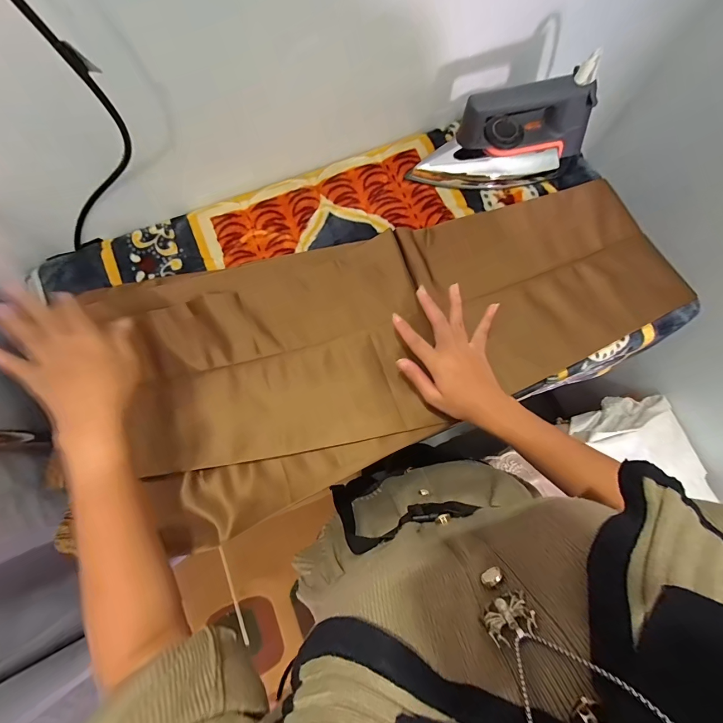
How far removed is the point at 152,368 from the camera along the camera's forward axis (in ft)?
1.330

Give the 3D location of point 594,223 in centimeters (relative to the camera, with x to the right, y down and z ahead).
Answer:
(31.7, -18.7, 46.3)

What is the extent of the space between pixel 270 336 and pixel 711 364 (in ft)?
2.074

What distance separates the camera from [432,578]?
22.0 centimetres

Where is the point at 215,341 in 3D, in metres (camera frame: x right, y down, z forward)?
(-0.178, -0.024, 0.414)

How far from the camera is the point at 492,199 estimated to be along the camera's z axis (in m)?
0.476

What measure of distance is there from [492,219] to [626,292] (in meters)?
0.192

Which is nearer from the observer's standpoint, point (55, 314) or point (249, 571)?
point (55, 314)

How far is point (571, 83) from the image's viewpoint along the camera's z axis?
0.408 metres

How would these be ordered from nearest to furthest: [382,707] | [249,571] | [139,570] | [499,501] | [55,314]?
[382,707] < [139,570] < [55,314] < [499,501] < [249,571]

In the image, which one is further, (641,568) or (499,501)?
(499,501)

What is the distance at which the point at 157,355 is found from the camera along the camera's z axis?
409mm

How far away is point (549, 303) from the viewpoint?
0.431 metres

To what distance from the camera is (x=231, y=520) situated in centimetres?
36.7

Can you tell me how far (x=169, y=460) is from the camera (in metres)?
0.375

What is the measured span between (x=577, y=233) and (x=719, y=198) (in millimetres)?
135

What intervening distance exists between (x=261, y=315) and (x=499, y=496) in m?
0.358

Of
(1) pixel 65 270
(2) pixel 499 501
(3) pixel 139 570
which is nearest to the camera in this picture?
(3) pixel 139 570

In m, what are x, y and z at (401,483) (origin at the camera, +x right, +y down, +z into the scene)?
(0.052, 0.157, 0.438)

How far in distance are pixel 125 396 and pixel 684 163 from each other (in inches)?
25.60

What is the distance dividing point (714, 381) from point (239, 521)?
0.699m

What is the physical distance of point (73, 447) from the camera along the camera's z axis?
27.1 centimetres

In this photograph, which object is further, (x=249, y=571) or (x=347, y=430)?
(x=249, y=571)
